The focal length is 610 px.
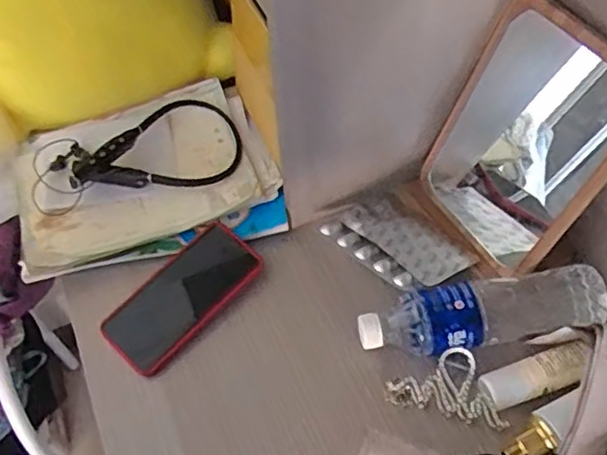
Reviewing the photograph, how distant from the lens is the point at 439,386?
53.8 cm

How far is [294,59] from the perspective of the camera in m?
0.479

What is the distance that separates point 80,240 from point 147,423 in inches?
7.94

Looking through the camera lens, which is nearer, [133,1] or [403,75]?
[403,75]

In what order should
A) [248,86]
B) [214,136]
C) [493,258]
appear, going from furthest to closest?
1. [248,86]
2. [214,136]
3. [493,258]

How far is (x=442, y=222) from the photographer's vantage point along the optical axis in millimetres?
646

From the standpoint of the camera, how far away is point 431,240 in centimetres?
62.7

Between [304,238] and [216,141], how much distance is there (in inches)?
6.29

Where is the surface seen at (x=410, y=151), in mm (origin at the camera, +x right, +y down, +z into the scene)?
(110, -78, 631)

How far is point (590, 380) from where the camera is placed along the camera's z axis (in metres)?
0.478

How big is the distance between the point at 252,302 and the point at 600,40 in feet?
1.226

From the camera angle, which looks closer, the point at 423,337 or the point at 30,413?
the point at 423,337

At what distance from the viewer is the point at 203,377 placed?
1.902 ft

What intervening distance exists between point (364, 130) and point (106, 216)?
287 mm

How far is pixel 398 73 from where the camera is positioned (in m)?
0.544

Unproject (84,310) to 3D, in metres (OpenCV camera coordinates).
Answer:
(-0.230, 0.088, 0.633)

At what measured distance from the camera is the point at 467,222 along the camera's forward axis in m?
0.657

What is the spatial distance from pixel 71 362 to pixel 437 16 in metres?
1.162

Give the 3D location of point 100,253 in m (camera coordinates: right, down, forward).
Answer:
(-0.212, 0.028, 0.630)

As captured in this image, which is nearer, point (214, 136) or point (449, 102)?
point (449, 102)

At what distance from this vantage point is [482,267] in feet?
1.984

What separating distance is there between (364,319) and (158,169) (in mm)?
289

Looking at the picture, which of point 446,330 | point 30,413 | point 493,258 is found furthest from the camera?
point 30,413
